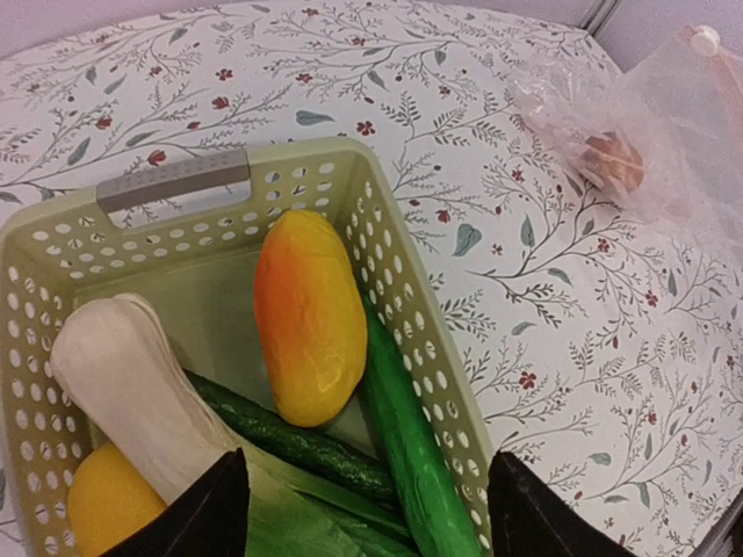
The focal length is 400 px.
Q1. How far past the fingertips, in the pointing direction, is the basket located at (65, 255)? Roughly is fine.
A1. Approx. 4 inches.

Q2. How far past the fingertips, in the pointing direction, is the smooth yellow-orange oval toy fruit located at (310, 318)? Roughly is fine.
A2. Approx. 4 inches.

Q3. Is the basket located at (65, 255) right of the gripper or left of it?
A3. My answer: left.

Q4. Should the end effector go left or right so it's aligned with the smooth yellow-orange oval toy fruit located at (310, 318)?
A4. Left, no doubt.

